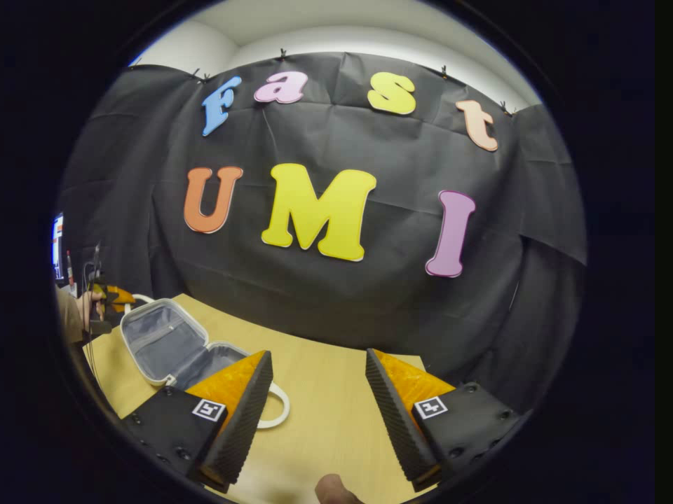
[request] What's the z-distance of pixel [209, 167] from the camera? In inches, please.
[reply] 30.3
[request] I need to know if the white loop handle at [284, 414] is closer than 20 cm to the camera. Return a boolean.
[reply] false
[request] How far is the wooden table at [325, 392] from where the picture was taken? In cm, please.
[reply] 50.2
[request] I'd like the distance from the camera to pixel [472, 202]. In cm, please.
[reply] 63.3
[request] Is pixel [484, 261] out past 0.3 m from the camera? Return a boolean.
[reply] true
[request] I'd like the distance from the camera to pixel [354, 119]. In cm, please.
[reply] 65.8
